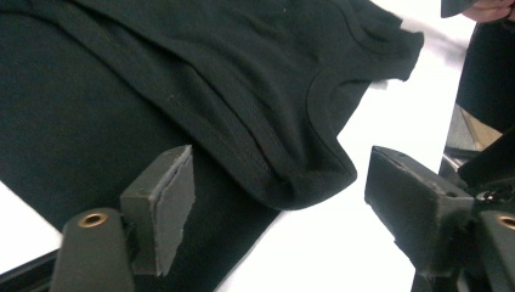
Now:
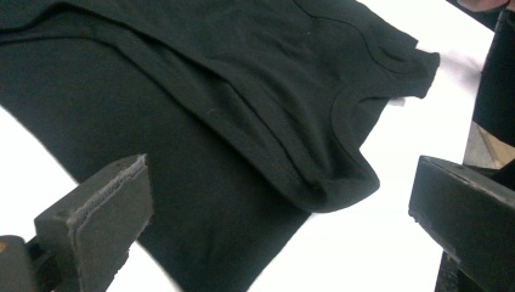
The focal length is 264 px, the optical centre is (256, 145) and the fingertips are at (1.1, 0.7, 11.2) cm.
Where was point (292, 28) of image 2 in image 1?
[266, 4]
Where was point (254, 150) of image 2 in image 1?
[217, 141]
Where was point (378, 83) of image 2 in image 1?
[359, 65]
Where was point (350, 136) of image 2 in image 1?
[327, 123]
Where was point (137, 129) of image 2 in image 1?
[85, 120]
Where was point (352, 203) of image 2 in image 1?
[325, 199]
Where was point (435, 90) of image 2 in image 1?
[418, 72]
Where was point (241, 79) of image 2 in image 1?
[206, 61]
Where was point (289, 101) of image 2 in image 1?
[261, 85]
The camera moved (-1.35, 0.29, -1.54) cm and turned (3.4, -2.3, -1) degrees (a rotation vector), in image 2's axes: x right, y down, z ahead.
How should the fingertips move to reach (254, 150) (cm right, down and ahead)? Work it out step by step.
In image 1: (217, 141)
Lens distortion: small
With the camera's turn undone = (217, 141) rotated by (-3.4, 2.3, 1) degrees = (228, 156)
Parallax in x = 228 - 254 = -26 px
Pixels from centre = 228 - 256 = -28 px
Depth = (focal length × move right - pixels from centre × move ahead) / parallax = (264 × (-1.35) - (-28) × (-1.54)) / (-26) = (-356.4 - 43.12) / (-26) = -399.52 / (-26) = 15.4 cm
Right of the camera = (x - centre x) × depth / focal length = (254 - 256) × 15.4 / 264 = -0.1 cm
Down from the camera = (y - centre y) × depth / focal length = (150 - 145) × 15.4 / 264 = 0.3 cm
Offset = (right, down, depth) - fingertips = (-0.1, 0.3, 15.4) - (1.1, 0.7, 11.2) = (-1.2, -0.4, 4.2) cm
If I closed now, would that point be between the fingertips? no
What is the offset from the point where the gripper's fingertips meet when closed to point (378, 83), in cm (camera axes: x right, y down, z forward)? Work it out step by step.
In image 1: (359, 65)
Lens distortion: small
With the camera's turn undone = (359, 65) rotated by (-3.4, 2.3, 1) degrees = (371, 83)
Parallax in x = 371 - 378 = -7 px, too small to triangulate
Estimated depth ≈ 24.4 cm
Right of the camera = (x - centre x) × depth / focal length = (378 - 256) × 24.4 / 264 = 11.3 cm
Down from the camera = (y - centre y) × depth / focal length = (83 - 145) × 24.4 / 264 = -5.7 cm
Offset = (right, down, depth) - fingertips = (11.3, -5.7, 24.4) - (1.1, 0.7, 11.2) = (10.2, -6.4, 13.2) cm
If I closed now, would that point be between the fingertips? no
